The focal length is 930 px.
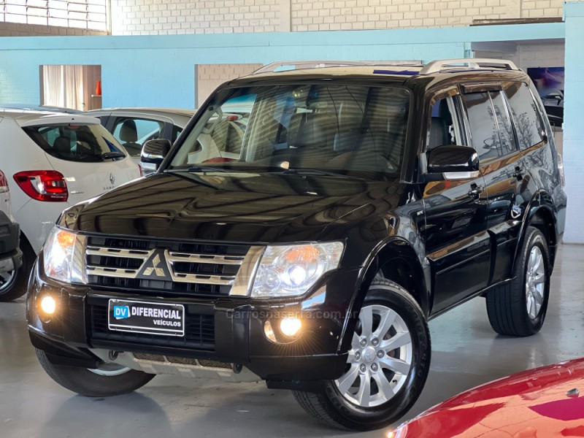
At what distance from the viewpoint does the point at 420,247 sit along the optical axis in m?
4.48

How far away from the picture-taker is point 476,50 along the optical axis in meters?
14.9

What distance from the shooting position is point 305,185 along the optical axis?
443cm

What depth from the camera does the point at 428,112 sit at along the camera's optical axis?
4.80m

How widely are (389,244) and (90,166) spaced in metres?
3.87

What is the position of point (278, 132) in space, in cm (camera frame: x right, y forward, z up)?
(-7, 499, 46)

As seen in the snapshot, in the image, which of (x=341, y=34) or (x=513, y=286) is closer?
(x=513, y=286)

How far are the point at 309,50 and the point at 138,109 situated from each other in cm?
606

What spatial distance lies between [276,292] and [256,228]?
11.2 inches

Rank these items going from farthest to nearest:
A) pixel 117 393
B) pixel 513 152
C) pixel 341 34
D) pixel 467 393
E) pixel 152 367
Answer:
1. pixel 341 34
2. pixel 513 152
3. pixel 117 393
4. pixel 152 367
5. pixel 467 393

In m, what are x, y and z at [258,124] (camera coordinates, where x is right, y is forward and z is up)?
(-0.19, 5.13, 0.52)

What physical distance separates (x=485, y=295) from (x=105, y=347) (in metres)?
2.89

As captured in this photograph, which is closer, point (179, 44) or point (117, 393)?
point (117, 393)

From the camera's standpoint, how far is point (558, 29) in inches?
543

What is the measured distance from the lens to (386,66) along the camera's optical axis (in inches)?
212

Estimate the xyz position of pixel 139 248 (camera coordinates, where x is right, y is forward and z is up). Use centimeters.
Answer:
(-65, 401, -13)

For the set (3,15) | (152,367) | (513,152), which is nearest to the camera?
(152,367)

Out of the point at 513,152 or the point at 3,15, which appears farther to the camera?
the point at 3,15

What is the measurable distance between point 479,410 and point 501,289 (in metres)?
3.52

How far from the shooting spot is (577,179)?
10633 mm

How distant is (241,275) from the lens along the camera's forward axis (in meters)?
3.83

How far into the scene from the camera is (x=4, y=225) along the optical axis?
6297 millimetres

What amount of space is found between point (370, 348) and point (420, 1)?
611 inches
